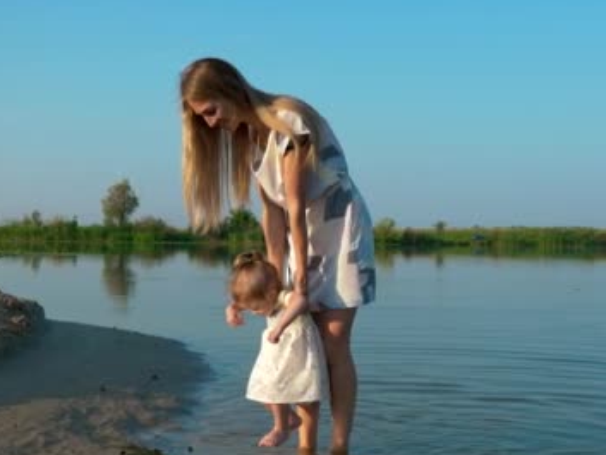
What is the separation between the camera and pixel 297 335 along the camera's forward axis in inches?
156

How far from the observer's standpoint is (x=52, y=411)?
15.4 ft

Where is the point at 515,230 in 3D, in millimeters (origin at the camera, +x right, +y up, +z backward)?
(12983, -202, -55798)

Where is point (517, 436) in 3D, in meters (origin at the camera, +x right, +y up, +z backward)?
(1.06, -1.04, -4.51)

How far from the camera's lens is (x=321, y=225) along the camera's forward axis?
397 cm

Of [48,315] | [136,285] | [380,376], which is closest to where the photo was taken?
[380,376]

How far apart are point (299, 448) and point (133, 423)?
1.02 meters

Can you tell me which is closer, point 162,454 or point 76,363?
point 162,454

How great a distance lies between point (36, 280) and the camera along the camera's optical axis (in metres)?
17.6

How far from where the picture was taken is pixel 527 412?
16.8 feet

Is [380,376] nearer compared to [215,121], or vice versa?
[215,121]

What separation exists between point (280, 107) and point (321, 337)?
3.34ft

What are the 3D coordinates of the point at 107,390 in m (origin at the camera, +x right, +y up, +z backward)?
(-1.14, -0.95, -5.50)

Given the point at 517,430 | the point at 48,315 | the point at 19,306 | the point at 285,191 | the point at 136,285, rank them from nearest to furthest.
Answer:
the point at 285,191 → the point at 517,430 → the point at 19,306 → the point at 48,315 → the point at 136,285

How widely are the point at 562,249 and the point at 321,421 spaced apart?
4814 centimetres

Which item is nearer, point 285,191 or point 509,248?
point 285,191

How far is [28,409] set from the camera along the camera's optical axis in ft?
15.4

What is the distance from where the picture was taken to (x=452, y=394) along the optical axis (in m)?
5.70

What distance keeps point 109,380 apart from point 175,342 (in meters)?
2.40

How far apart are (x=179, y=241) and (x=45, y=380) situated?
49496mm

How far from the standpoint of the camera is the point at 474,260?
108 ft

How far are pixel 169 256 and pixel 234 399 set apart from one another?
27914 millimetres

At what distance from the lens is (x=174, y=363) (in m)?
6.88
